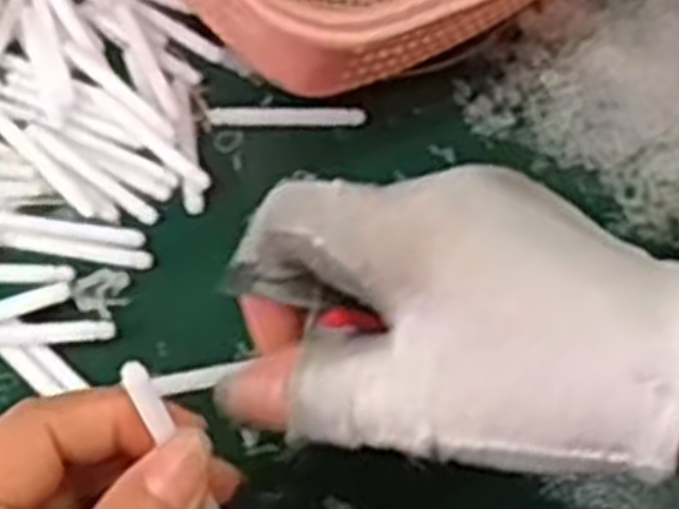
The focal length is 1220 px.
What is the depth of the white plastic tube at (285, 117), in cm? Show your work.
Edges: (205, 116), (367, 118)
Actual size ≈ 6.2 cm
Apparent size = √((367 - 205)² + (118 - 116)²) = 162 px
Distance from the camera = focal length · actual size / apparent size = 1220 · 6.2 / 162 = 46.7 cm
